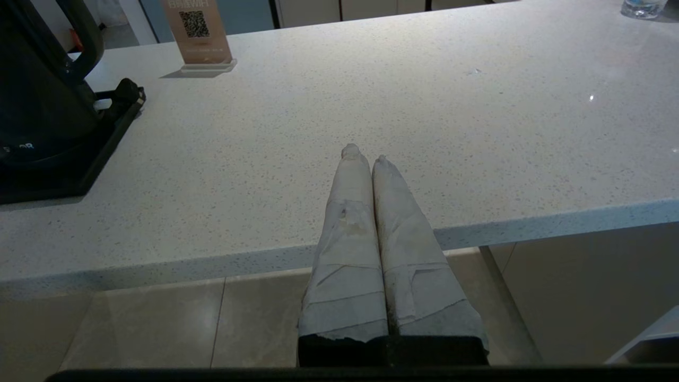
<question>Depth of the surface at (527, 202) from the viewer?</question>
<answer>34.2 centimetres</answer>
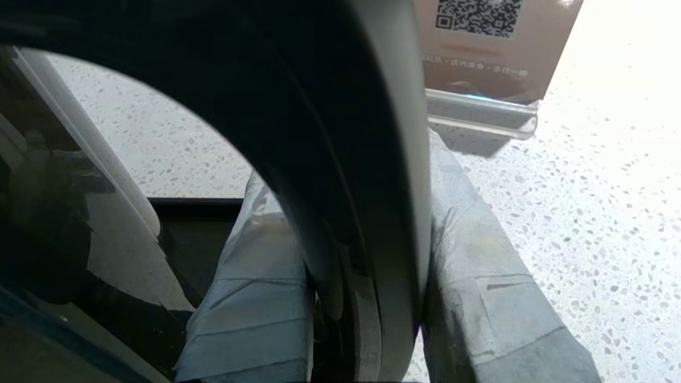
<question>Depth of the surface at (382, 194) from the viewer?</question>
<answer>6.6 centimetres</answer>
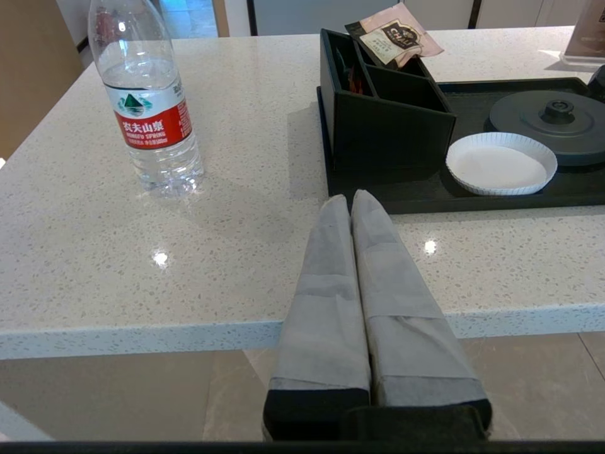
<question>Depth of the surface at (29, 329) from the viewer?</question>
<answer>31.2 centimetres</answer>
